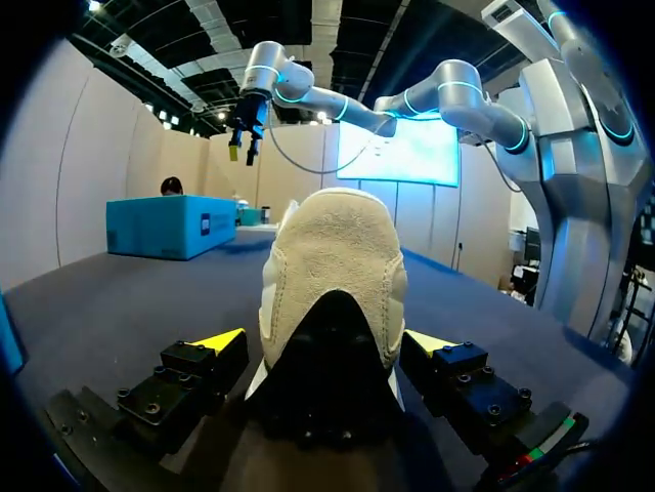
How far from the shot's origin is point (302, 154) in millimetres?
2261

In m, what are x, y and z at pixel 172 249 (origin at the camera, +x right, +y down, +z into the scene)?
(-0.336, -0.003, 0.388)

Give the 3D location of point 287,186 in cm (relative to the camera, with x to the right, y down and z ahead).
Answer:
(-43.9, -73.3, 235.2)

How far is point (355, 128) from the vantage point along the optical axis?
1715 millimetres

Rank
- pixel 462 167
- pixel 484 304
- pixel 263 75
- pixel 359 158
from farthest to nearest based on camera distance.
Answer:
pixel 462 167 > pixel 359 158 > pixel 263 75 > pixel 484 304

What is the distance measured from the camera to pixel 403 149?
5.144 feet

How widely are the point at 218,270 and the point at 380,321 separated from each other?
36.6 centimetres

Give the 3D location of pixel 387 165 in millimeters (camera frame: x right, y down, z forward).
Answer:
(511, -708, 1653)

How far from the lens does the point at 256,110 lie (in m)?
0.448

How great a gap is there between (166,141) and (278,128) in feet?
4.596

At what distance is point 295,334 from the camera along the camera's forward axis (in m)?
0.069

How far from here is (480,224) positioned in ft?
6.851

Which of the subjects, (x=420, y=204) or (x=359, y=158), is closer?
(x=359, y=158)

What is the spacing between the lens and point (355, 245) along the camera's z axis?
7.8cm

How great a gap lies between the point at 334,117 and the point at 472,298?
2.290 ft

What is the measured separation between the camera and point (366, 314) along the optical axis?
7.3 centimetres

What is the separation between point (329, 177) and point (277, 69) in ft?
6.088

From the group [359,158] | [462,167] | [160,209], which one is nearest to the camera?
[160,209]

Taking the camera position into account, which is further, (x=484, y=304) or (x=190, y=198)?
(x=190, y=198)

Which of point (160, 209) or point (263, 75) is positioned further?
point (263, 75)

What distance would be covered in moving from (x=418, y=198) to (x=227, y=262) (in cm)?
218.7

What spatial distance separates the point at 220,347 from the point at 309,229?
0.064 metres

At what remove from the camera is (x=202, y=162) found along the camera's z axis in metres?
2.361
